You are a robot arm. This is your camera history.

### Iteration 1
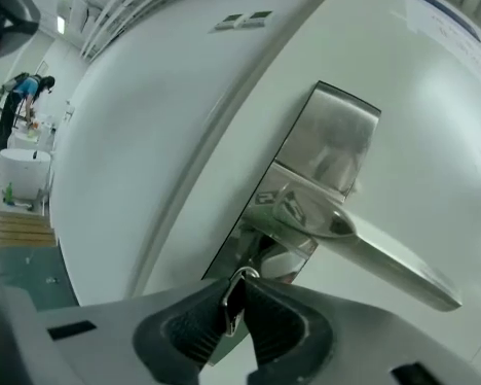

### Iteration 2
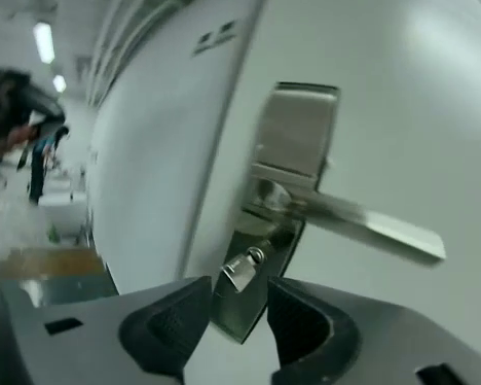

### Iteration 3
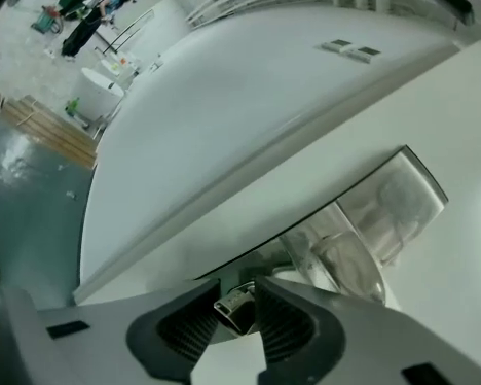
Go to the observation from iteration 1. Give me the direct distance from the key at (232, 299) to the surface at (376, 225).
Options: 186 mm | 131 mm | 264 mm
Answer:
131 mm
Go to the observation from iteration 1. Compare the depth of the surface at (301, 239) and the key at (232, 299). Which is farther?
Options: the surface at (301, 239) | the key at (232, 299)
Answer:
the surface at (301, 239)
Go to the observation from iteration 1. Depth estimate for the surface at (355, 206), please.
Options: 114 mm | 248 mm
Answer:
114 mm
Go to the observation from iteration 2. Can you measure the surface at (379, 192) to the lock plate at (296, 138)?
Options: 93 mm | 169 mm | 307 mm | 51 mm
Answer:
93 mm
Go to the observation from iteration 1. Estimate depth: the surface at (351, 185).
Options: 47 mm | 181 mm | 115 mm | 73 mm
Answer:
115 mm
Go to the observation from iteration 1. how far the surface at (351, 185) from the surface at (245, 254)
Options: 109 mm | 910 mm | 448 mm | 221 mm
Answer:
109 mm
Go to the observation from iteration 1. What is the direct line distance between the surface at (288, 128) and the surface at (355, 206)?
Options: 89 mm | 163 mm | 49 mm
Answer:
89 mm
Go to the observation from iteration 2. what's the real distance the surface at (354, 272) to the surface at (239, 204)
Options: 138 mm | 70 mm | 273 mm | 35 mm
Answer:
138 mm
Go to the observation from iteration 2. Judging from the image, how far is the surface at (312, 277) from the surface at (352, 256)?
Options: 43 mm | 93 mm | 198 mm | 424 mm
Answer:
43 mm
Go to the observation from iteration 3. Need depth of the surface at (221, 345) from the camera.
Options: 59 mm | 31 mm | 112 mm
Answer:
112 mm
